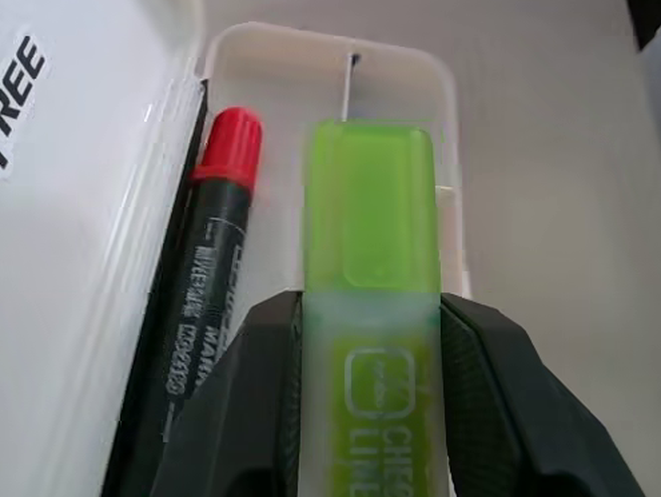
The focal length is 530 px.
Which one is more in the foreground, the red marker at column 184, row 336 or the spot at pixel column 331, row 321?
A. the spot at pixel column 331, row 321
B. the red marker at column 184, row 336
A
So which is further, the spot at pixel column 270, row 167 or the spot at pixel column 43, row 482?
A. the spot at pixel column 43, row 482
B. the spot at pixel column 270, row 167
B
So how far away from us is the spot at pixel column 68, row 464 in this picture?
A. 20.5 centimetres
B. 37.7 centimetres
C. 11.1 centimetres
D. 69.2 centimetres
C
